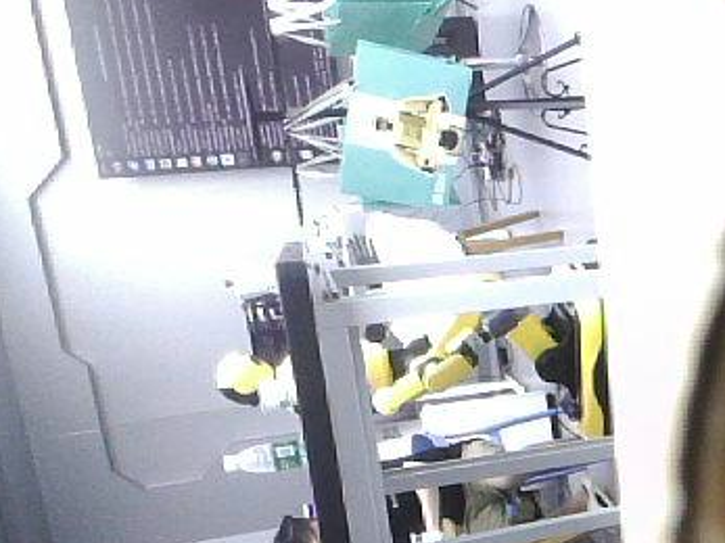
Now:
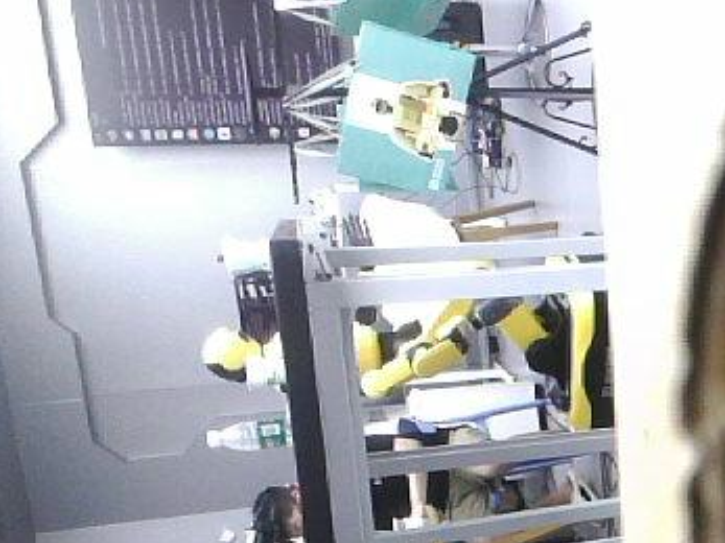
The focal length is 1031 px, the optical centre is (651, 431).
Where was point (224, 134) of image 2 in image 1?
[227, 160]
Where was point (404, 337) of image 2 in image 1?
[414, 353]
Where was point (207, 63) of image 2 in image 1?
[208, 90]
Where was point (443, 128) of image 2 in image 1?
[444, 143]
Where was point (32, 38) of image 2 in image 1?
[34, 74]
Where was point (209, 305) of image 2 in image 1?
[220, 330]
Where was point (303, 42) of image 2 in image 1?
[302, 65]
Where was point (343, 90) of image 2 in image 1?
[343, 110]
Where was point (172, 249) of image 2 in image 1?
[181, 276]
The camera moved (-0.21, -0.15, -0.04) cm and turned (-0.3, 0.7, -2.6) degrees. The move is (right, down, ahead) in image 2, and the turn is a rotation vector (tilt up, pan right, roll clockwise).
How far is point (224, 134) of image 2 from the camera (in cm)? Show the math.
Match in image 1: (227, 160)
Lens distortion: small
Without the rotation = (227, 160) rotated by (0.3, -0.7, 2.6) degrees = (225, 133)
Disparity in x = 225 − 224 = 1 px, too small to triangulate
Depth ≈ 472.6 cm
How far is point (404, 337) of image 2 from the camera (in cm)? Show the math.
Match in image 1: (414, 353)
Lens distortion: small
Without the rotation = (414, 353) rotated by (0.3, -0.7, 2.6) degrees = (405, 336)
Disparity in x = 405 − 404 = 1 px, too small to triangulate
Depth ≈ 356.1 cm
